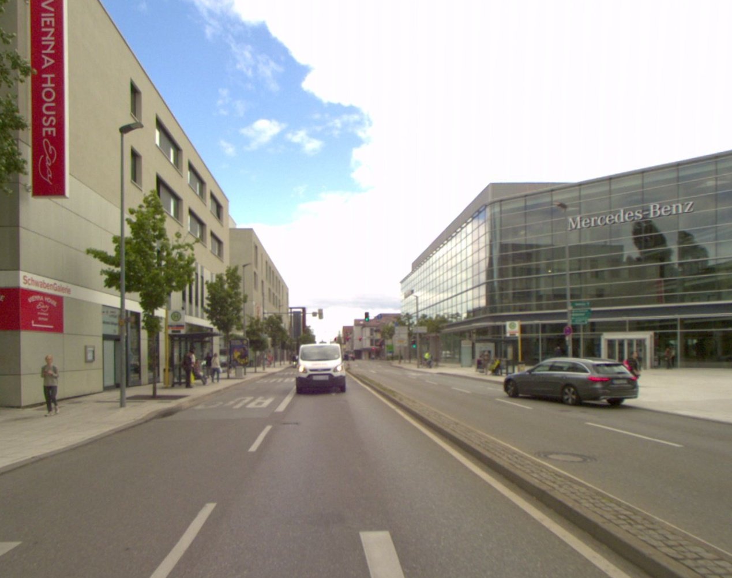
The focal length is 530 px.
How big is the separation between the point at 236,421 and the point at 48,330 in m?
7.24

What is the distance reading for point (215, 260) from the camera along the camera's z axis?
130 ft

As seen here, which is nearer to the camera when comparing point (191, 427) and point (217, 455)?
point (217, 455)

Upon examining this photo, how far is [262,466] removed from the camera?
24.5 ft

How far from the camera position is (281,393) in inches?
844

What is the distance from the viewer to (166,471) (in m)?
7.17

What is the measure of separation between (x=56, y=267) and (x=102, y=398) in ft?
15.6

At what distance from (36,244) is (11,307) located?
2.13 m

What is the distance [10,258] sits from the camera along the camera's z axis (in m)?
13.8

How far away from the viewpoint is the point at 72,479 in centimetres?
678

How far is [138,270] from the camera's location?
54.4 ft

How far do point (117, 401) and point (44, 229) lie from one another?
5808 mm

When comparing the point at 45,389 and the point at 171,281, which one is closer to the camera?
the point at 45,389

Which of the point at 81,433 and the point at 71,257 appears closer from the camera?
the point at 81,433

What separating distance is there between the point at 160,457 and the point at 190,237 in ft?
85.8

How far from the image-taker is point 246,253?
202 ft

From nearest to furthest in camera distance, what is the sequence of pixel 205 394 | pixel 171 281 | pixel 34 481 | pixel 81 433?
pixel 34 481, pixel 81 433, pixel 171 281, pixel 205 394

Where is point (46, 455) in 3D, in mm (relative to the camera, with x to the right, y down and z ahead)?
(-5626, 2830, 8139)

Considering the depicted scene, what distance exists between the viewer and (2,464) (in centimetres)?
758

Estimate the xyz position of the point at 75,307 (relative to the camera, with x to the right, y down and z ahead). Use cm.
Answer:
(-1025, 61, 1693)

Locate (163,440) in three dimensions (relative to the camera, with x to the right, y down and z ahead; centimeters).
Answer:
(-431, 307, 994)

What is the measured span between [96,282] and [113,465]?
13.0 m

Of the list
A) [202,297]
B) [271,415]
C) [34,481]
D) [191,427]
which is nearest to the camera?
[34,481]
